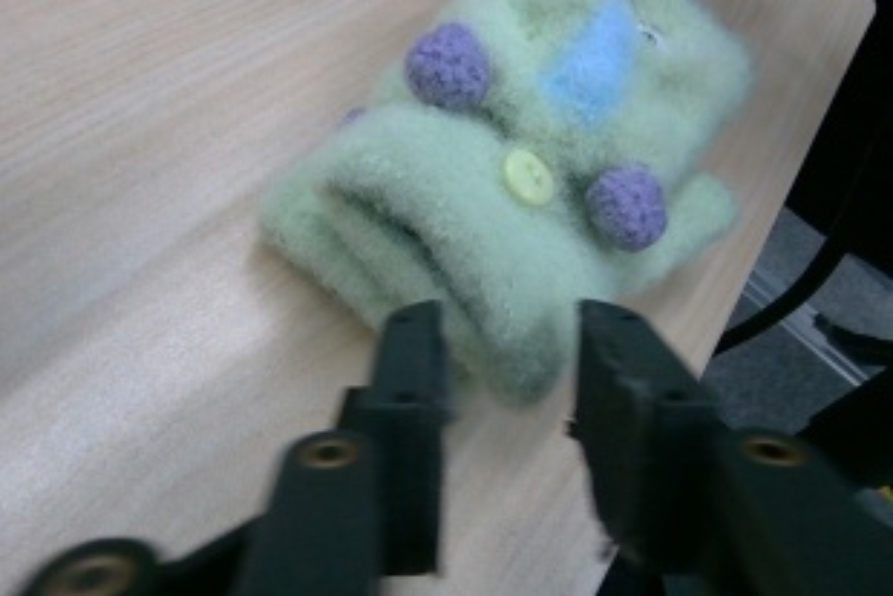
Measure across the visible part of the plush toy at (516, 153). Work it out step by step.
Actual span ≈ 6.8 cm
Edge pixels: (410, 53), (651, 280)
Span in pixels = √((651 - 410)² + (280 - 53)²) = 331 px
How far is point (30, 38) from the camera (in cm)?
13.4
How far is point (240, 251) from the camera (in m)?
0.130
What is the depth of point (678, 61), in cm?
13.3
